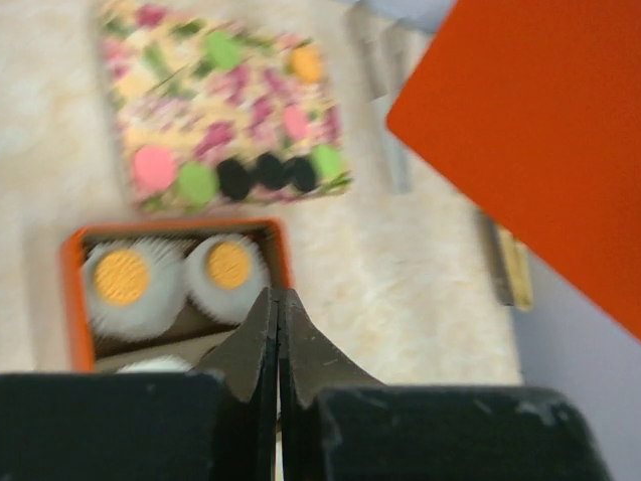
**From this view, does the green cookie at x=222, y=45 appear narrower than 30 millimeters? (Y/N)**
N.

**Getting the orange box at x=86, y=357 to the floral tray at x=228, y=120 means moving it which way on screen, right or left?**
Right.

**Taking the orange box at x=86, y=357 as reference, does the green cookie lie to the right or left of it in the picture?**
Right.

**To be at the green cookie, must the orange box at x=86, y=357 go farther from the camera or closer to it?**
Farther.

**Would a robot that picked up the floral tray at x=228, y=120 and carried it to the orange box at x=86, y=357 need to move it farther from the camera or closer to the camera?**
Closer.

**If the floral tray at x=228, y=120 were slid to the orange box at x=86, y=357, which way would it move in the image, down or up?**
Down.

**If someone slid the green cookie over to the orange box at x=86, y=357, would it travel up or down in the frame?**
Down.

